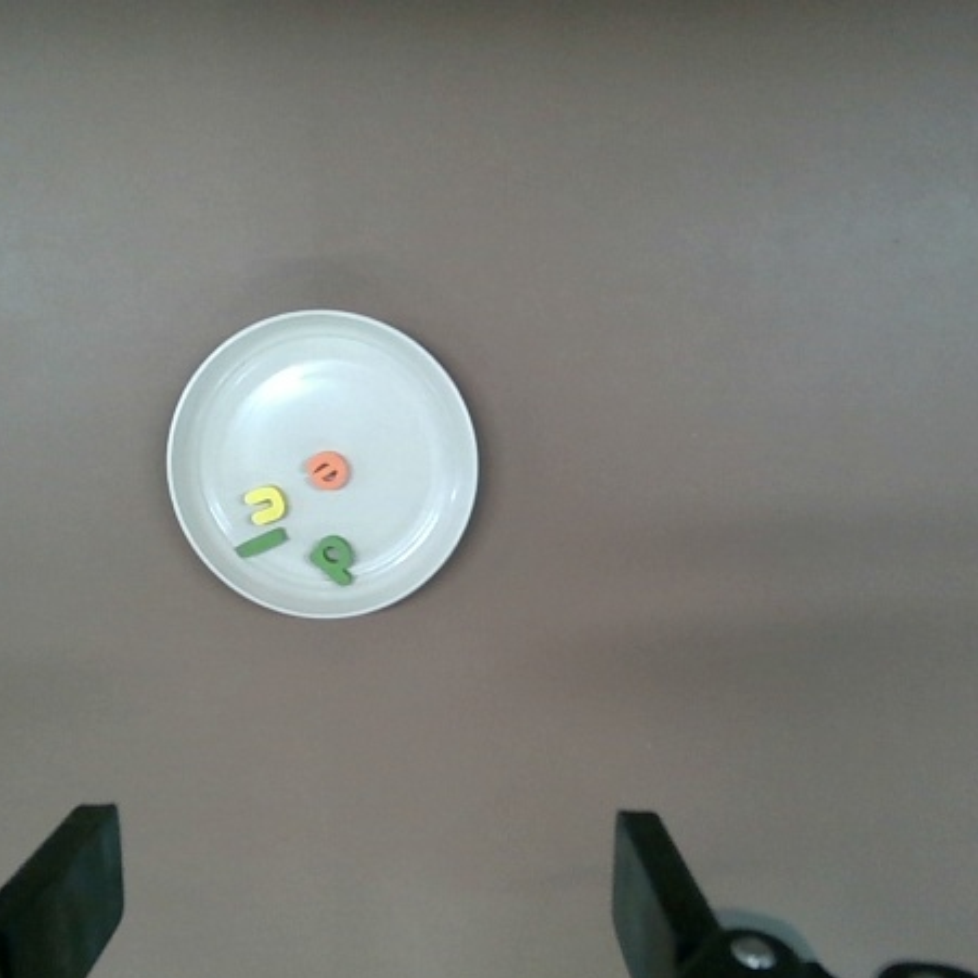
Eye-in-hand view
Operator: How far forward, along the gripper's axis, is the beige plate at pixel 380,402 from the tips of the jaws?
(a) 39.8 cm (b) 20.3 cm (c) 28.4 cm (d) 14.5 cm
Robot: a
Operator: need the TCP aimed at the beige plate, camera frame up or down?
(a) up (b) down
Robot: a
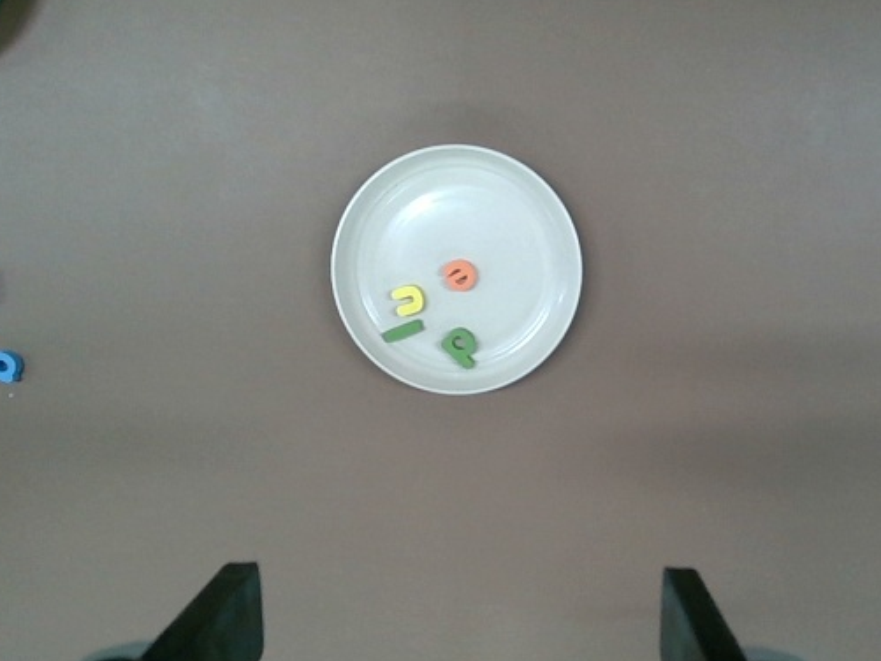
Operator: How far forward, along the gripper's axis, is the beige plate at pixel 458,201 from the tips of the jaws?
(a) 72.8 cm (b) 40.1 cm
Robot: b
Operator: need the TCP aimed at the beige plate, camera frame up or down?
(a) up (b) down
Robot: a
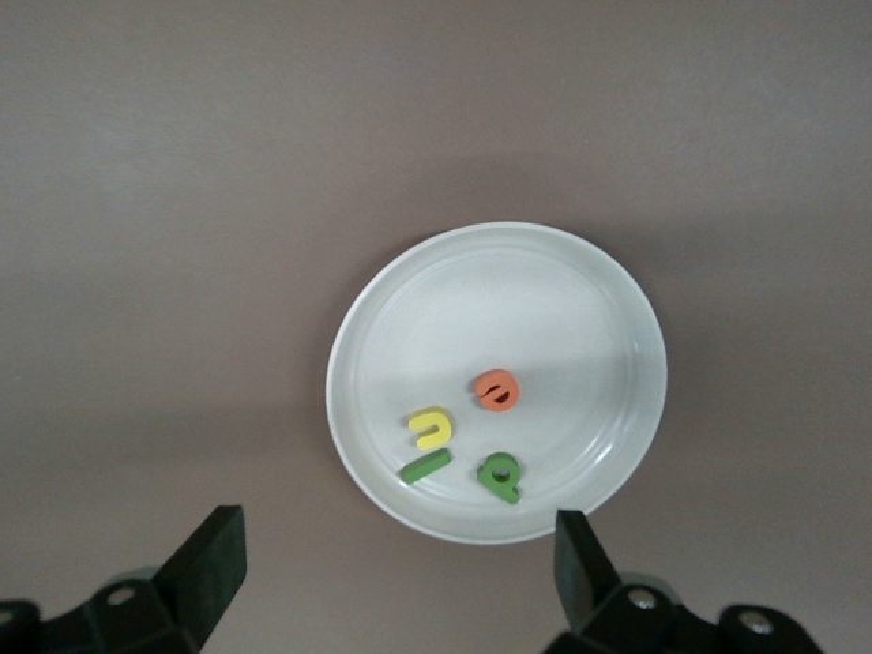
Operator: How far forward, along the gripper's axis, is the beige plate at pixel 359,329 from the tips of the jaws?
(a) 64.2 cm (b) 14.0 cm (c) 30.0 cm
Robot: b
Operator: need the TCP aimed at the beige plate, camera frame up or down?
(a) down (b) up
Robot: b
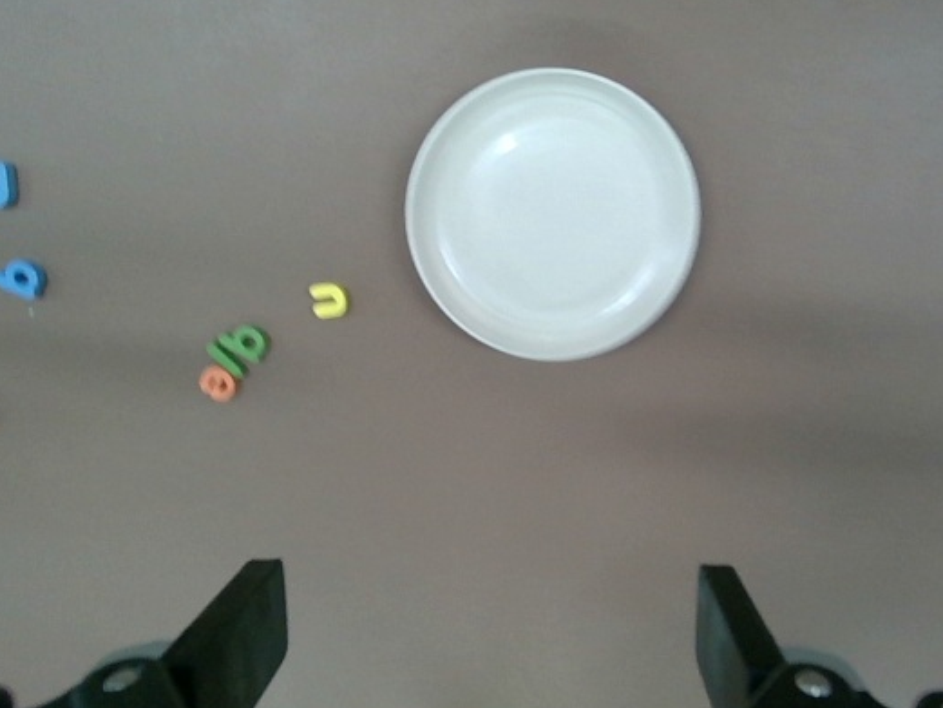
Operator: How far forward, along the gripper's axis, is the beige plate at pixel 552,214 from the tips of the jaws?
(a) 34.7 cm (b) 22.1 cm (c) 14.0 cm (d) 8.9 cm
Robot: a
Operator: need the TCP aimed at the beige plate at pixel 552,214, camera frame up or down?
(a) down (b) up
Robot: b
